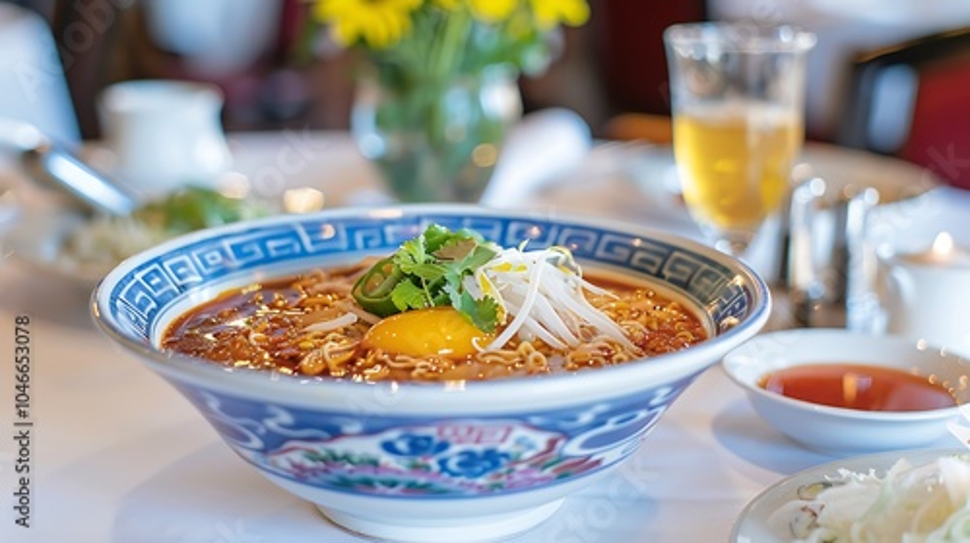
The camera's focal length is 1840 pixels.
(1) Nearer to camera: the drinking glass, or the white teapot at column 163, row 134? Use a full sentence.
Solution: Of the drinking glass and the white teapot at column 163, row 134, nearest the camera position is the drinking glass.
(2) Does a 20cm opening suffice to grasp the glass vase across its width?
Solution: yes
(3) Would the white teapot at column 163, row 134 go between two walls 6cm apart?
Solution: no
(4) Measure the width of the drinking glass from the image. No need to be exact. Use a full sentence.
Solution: The real-world width of the drinking glass is close to 7cm.
